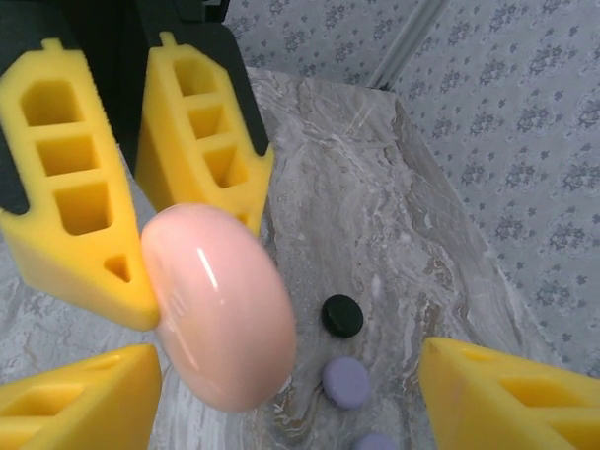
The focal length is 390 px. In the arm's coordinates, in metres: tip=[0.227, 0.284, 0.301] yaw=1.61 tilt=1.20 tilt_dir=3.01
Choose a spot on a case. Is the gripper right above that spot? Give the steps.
Case: pixel (219, 317)
Spot straight below the gripper: below the picture
Gap right in the picture ≈ -0.023 m
Gap up in the picture ≈ -0.003 m
Picture right, in the arm's axes = (cos(yaw), sin(yaw)) = (cos(1.61), sin(1.61)) = (-0.039, 0.999)
Picture up, in the arm's axes = (-sin(yaw), cos(yaw)) = (-0.999, -0.039)
Move = gap right × picture right + gap up × picture up = -0.023 × (-0.039, 0.999) + (-0.003) × (-0.999, -0.039) = (0.004, -0.023) m
Goal = tip + move = (0.227, 0.284) + (0.004, -0.023) = (0.231, 0.261) m
Length of the move = √(0.004² + (-0.023)²) = 0.023 m
Lined up (within 0.02 m)? 0.023 ≥ 0.02, so no
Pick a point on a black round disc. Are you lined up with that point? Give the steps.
Black round disc: pixel (343, 316)
Spot straight below the gripper: below the picture
Gap right in the picture ≈ 0.175 m
Gap up in the picture ≈ 0.156 m
Picture right, in the arm's axes = (cos(yaw), sin(yaw)) = (cos(1.61), sin(1.61)) = (-0.039, 0.999)
Picture up, in the arm's axes = (-sin(yaw), cos(yaw)) = (-0.999, -0.039)
Move = gap right × picture right + gap up × picture up = 0.175 × (-0.039, 0.999) + 0.156 × (-0.999, -0.039) = (-0.163, 0.169) m
Goal = tip + move = (0.227, 0.284) + (-0.163, 0.169) = (0.064, 0.453) m
Length of the move = √((-0.163)² + 0.169²) = 0.235 m
Lined up (within 0.02 m)? 0.235 ≥ 0.02, so no
